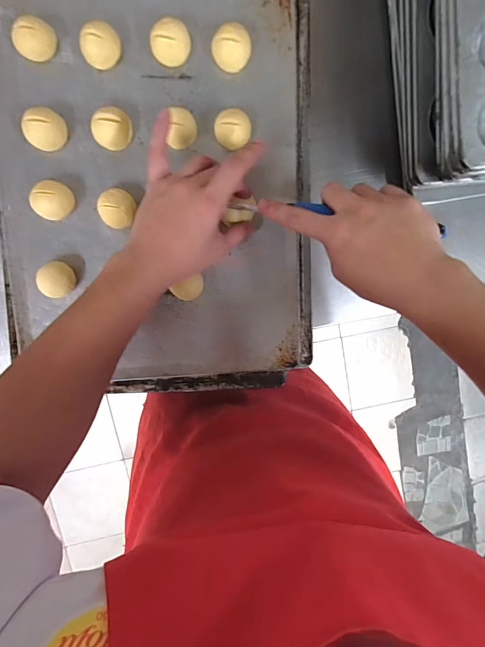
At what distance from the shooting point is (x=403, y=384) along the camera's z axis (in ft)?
4.742

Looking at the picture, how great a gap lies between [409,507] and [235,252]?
1587mm

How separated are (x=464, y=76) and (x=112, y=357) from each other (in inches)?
15.88

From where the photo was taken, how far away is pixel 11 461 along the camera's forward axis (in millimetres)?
268

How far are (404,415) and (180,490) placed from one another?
132.8 centimetres

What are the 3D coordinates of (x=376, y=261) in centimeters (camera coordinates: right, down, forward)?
(11.4, -5.3, 31.0)

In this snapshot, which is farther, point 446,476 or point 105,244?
point 446,476

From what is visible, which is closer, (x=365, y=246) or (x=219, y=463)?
(x=365, y=246)

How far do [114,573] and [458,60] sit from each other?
0.471 m

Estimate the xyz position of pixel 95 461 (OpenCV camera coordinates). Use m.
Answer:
(-0.559, 0.525, 1.389)

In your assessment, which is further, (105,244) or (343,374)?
(343,374)

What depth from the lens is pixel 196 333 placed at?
0.448 metres

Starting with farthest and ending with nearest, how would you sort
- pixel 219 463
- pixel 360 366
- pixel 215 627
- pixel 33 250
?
pixel 360 366
pixel 33 250
pixel 219 463
pixel 215 627

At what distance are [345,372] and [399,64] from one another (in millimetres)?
1128

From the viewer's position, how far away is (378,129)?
0.487 meters

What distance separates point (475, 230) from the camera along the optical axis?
518 millimetres

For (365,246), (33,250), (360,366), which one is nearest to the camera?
(365,246)

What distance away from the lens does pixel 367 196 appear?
331 mm

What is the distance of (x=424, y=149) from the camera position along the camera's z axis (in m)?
0.418

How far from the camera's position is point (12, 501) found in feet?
0.732

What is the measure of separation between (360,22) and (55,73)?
0.398 metres

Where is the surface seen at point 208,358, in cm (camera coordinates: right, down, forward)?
(-4.2, 4.4, 45.2)

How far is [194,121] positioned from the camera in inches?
15.70
